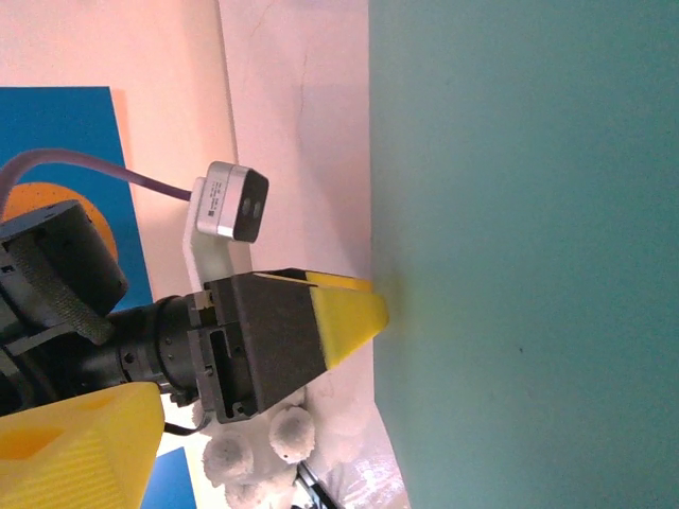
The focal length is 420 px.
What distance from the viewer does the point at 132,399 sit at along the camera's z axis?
8.1cm

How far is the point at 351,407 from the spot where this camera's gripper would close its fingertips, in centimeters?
32.7

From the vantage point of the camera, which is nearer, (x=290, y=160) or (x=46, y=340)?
(x=46, y=340)

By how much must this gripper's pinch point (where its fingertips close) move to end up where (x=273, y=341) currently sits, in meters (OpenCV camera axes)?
(-0.028, 0.003, 0.079)

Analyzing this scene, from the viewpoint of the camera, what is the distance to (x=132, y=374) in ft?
0.767

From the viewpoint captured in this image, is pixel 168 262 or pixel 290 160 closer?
pixel 290 160

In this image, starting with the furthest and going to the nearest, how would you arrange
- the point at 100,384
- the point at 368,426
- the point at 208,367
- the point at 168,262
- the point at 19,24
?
the point at 168,262 → the point at 19,24 → the point at 368,426 → the point at 100,384 → the point at 208,367

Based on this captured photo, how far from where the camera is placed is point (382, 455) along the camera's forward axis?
367 mm

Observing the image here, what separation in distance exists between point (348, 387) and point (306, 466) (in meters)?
0.225

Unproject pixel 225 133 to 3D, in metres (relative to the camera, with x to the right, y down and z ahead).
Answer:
(-0.161, -0.174, 0.596)

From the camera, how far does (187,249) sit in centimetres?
23.0

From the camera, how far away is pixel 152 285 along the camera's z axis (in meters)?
0.587

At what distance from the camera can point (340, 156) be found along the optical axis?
1.074 feet

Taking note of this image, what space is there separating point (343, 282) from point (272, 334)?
0.123 metres

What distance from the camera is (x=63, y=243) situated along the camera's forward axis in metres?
0.210

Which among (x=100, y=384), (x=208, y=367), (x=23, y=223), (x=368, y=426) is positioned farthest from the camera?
(x=368, y=426)

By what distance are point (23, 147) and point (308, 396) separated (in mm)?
443

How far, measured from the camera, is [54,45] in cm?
47.9

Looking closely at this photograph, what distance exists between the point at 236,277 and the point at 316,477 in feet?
1.449

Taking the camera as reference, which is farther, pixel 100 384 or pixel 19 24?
pixel 19 24

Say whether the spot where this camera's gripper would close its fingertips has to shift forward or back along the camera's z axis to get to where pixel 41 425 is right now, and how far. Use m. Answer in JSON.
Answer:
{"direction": "back", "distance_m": 0.023}

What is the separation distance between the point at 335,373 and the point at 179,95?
1.372ft

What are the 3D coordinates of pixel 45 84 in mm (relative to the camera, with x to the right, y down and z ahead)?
(-341, -199, 481)

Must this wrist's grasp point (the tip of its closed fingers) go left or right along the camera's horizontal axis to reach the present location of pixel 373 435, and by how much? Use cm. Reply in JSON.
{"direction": "right", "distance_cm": 3.1}

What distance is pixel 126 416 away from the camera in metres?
0.080

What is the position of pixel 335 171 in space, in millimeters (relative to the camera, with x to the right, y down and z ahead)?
(-1, -68, 338)

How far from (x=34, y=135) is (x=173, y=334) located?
0.414 meters
